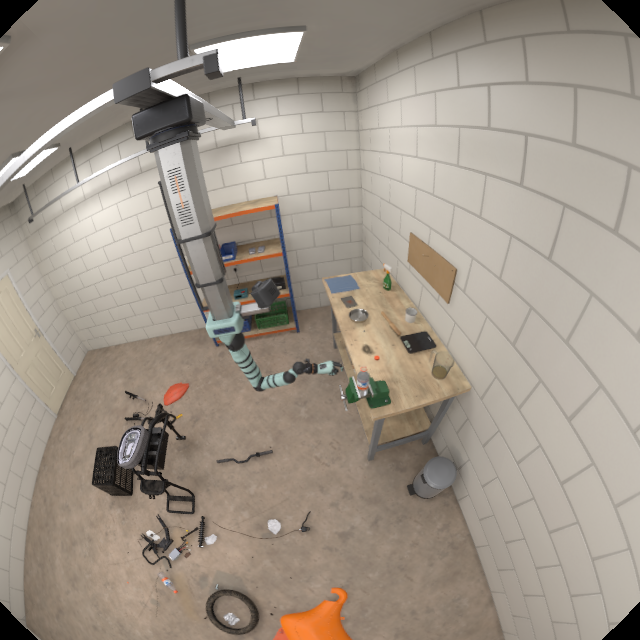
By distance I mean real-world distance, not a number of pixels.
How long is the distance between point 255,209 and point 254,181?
502 mm

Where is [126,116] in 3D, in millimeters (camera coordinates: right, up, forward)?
(-1864, 1960, 1399)

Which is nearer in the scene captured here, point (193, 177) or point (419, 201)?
point (193, 177)

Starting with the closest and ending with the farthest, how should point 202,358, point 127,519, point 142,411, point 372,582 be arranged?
1. point 372,582
2. point 127,519
3. point 142,411
4. point 202,358

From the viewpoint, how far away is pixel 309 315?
344.6 centimetres

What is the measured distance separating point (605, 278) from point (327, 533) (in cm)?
215.2

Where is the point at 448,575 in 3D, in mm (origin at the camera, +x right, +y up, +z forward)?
(923, -1835, 1011)

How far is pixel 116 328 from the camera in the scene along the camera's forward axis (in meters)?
3.109

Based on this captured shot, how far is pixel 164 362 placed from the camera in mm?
2939

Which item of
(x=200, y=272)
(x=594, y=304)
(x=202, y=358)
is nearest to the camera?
(x=594, y=304)

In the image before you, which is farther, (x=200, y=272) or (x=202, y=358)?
(x=202, y=358)

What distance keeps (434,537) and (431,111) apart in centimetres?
285.9

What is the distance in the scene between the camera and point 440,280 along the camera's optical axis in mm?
1512

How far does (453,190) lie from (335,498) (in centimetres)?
224.6

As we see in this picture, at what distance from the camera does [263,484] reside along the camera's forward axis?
1.777 m

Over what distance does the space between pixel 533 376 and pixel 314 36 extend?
2188 mm

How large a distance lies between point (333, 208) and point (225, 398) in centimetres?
240.1

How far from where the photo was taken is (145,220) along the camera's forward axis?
7.676 ft

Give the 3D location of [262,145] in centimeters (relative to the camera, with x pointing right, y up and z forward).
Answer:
(-58.7, 178.2, 215.9)

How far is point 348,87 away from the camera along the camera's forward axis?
73.56 inches

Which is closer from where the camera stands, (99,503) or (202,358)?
(99,503)

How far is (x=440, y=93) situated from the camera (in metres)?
0.910

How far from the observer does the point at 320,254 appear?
308.0cm
